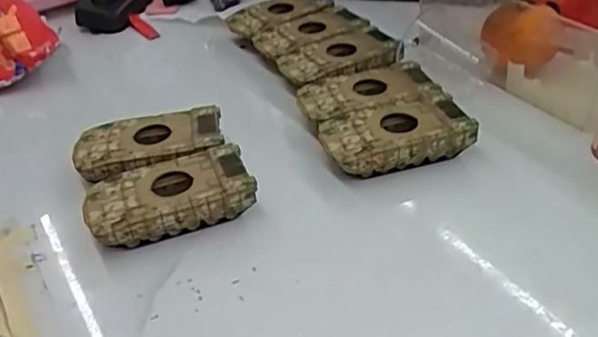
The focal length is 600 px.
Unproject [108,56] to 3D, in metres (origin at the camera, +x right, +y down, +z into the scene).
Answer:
(-0.184, -0.108, 0.578)

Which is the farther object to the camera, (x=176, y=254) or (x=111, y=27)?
(x=111, y=27)

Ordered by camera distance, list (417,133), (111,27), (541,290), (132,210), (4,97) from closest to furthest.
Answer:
1. (541,290)
2. (132,210)
3. (417,133)
4. (4,97)
5. (111,27)

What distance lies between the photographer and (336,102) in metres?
0.421

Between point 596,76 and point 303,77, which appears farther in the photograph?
point 303,77

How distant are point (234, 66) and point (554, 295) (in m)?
0.357

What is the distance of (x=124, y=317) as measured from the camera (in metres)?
0.306

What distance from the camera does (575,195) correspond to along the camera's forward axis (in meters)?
0.367

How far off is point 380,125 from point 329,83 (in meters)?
0.065

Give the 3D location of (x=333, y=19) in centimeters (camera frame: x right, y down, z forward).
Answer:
(3.0, -13.1, 52.5)

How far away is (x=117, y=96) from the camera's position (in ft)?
2.066

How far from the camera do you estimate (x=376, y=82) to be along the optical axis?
1.443 feet

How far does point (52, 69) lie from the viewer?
51.3cm

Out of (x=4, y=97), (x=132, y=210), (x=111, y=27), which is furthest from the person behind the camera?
(x=111, y=27)

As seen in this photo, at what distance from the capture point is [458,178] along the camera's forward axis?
0.383 meters

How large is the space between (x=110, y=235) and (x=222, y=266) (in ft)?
0.211

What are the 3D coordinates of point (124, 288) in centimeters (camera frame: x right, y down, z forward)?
(-9.5, 6.5, 32.3)

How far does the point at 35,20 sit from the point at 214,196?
0.308m

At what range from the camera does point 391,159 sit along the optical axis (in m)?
0.376

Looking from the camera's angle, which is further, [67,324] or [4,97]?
[4,97]

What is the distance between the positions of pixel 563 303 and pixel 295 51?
284 mm

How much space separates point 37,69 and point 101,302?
28.0 cm

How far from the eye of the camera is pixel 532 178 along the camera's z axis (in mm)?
375
